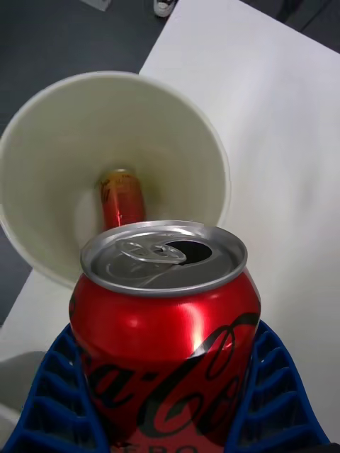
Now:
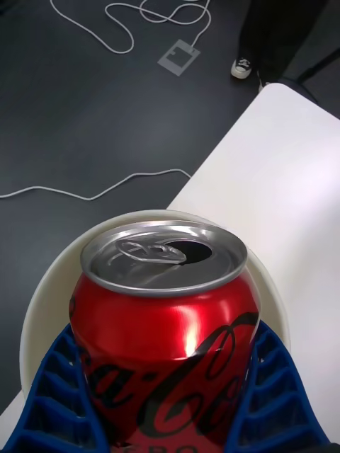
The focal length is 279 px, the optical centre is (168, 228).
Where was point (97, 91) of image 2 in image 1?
[16, 40]
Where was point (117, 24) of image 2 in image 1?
out of view
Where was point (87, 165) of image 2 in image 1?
hidden
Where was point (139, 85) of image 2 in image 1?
[62, 27]
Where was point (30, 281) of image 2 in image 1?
out of view
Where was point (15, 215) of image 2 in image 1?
out of view
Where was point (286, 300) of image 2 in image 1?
[236, 185]
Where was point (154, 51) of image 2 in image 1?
out of view
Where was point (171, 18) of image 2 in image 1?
out of view
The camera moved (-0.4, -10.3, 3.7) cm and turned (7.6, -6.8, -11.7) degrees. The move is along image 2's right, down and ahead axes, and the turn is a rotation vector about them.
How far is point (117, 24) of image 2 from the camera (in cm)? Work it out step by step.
Same point in image 1: out of view, so can't triangulate
Depth by eye ≈ 163.6 cm
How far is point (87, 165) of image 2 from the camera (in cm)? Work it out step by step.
Same point in image 1: hidden, so can't triangulate
Depth by eye ≈ 138.1 cm
